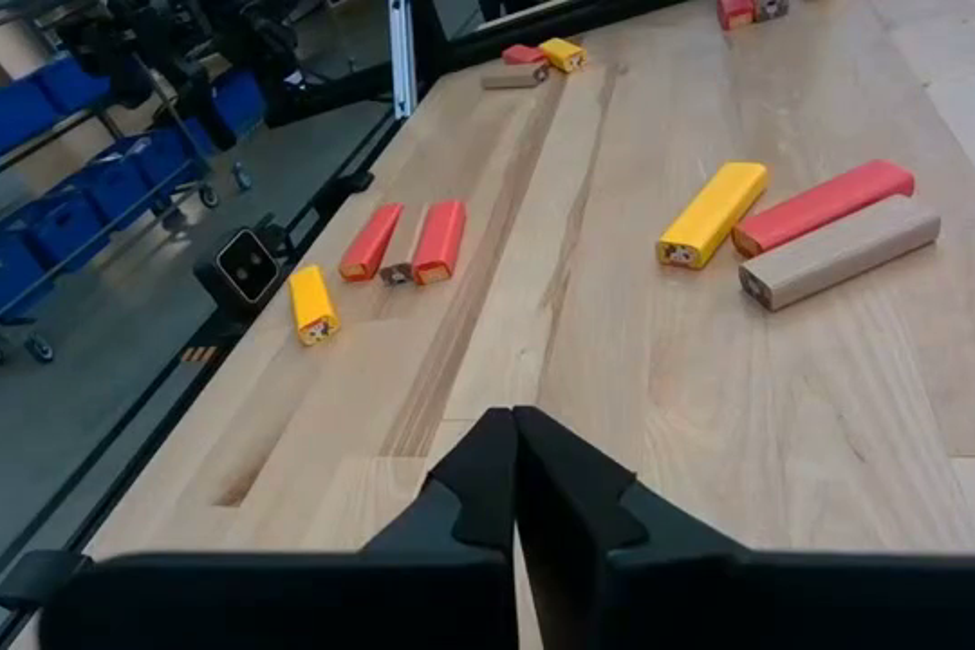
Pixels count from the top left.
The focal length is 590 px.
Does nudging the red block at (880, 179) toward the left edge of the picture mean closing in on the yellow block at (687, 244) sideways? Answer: yes
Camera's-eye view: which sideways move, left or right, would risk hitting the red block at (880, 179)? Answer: right
